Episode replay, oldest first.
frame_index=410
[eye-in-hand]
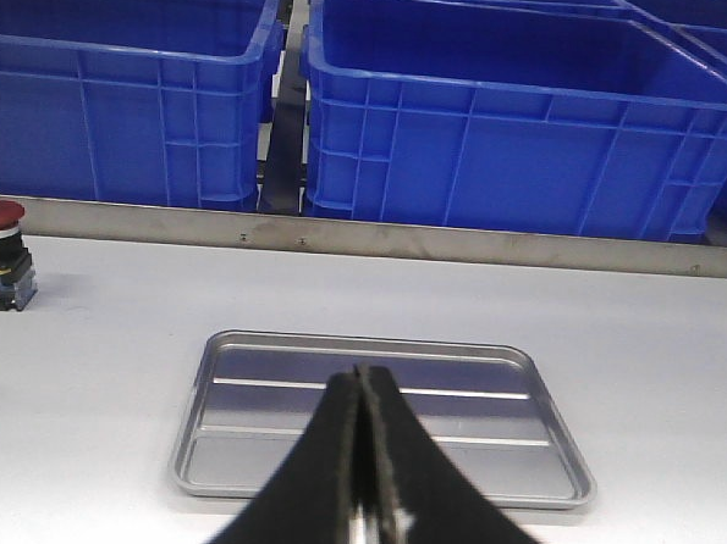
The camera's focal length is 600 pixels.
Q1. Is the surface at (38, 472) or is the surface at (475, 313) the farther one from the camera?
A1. surface at (475, 313)

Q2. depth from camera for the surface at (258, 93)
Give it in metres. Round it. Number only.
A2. 0.55

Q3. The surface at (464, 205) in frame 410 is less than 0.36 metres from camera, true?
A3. no

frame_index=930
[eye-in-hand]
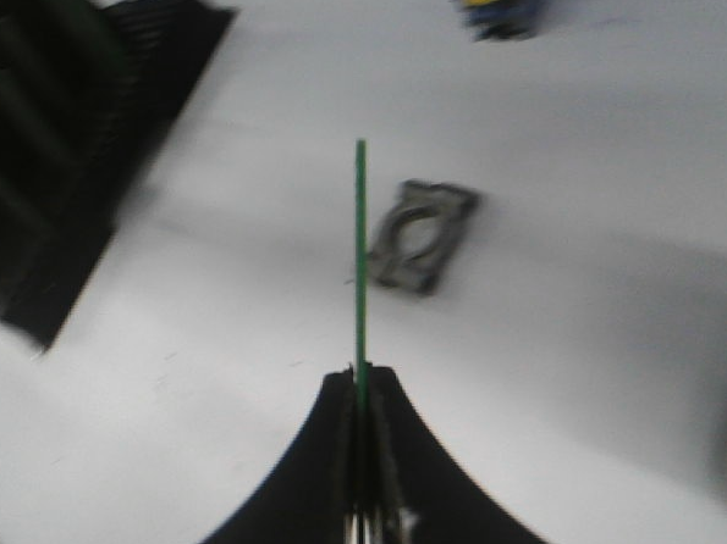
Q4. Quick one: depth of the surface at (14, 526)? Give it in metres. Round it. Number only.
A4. 0.37

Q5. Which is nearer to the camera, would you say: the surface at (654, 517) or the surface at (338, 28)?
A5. surface at (654, 517)

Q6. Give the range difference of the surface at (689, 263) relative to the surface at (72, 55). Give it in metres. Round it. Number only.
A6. -0.24

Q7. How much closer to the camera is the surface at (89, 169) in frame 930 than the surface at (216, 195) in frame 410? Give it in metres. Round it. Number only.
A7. 0.16

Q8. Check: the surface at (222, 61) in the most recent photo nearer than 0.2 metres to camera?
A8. no

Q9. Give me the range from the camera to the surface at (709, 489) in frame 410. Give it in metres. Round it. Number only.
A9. 0.37

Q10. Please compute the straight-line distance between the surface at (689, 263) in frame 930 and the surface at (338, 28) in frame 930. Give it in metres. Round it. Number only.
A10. 0.26

